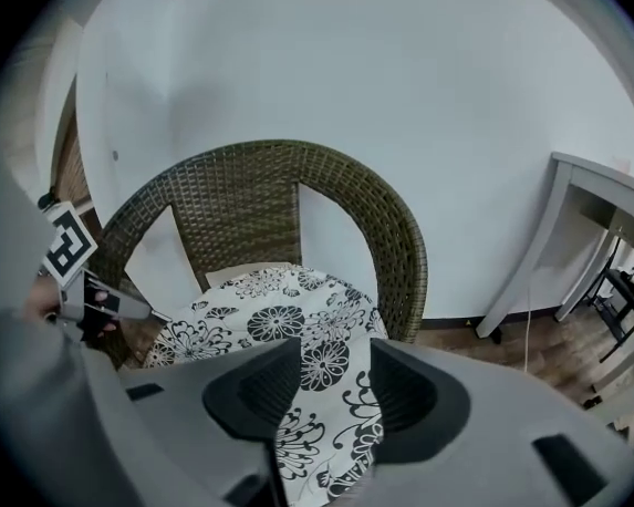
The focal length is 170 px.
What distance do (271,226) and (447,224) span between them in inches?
16.82

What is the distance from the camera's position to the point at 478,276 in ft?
1.32

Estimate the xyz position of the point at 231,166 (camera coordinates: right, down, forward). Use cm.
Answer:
(-17.7, -17.8, 30.9)

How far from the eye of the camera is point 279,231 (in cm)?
34.2

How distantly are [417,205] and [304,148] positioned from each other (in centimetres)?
28.2

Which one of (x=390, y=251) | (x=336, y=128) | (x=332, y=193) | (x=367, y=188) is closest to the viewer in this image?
(x=390, y=251)

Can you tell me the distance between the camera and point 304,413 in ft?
0.45

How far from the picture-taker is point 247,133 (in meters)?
0.34

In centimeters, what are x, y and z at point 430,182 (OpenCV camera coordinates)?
(25.6, -16.6, 31.6)

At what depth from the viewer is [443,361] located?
5.9 centimetres

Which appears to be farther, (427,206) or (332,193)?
(427,206)

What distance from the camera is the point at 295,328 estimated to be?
0.851 feet

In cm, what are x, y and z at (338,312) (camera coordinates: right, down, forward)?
(3.4, 9.7, 26.2)

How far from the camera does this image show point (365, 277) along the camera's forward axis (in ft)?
1.40

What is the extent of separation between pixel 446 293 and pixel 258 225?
24.02 inches

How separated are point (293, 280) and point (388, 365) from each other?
0.29m

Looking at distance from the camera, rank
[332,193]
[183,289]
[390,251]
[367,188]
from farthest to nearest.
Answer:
1. [183,289]
2. [332,193]
3. [367,188]
4. [390,251]

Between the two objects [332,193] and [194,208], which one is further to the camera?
[194,208]

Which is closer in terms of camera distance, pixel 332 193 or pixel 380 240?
pixel 380 240

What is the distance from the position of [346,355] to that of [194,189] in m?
0.41

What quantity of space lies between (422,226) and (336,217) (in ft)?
0.73

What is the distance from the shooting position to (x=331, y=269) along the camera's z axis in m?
0.43

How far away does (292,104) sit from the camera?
29.2 cm
